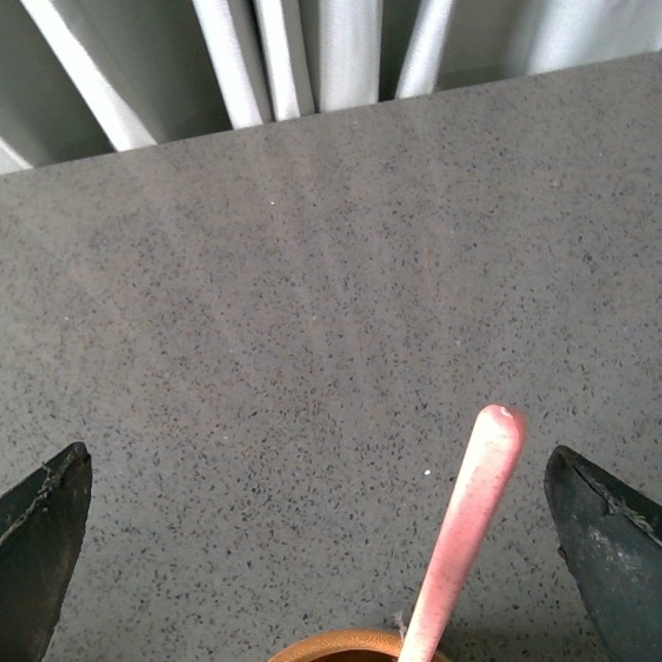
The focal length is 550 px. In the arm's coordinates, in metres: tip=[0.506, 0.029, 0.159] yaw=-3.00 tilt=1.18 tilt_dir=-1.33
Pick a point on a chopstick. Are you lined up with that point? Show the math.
Chopstick: pixel (461, 531)
Going straight down, the gripper lands at: (381, 630)
Error right in the picture ~ 0.024 m
Error up in the picture ~ -0.013 m (measured in the arm's xy plane; from this camera angle, the point appears above the landing spot)
Picture right, in the arm's axes = (cos(yaw), sin(yaw)) = (cos(-3.00), sin(-3.00)) = (-0.990, -0.141)
Picture up, in the arm's axes = (-sin(yaw), cos(yaw)) = (0.141, -0.990)
Move = error right * picture right + error up * picture up = 0.024 * (-0.990, -0.141) + (-0.013) * (0.141, -0.990) = (-0.026, 0.009) m
Goal = tip + move = (0.506, 0.029) + (-0.026, 0.009) = (0.480, 0.038) m
Length of the move = sqrt((-0.026)**2 + 0.009**2) = 0.028 m
Lined up (within 0.02 m)? 0.028 >= 0.02, so no
